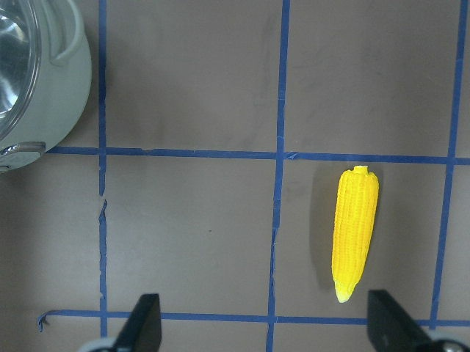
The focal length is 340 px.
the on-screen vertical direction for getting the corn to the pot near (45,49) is up
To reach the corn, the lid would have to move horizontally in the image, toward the right.
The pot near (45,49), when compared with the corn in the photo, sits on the left.
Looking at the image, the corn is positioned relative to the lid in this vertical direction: down.
